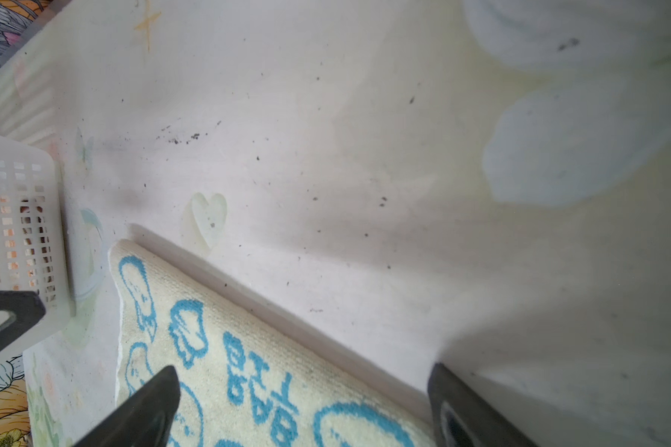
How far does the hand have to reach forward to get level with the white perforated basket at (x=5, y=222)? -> 6.7 inches ahead.
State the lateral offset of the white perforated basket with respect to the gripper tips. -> Should be 11.4 inches to the left.
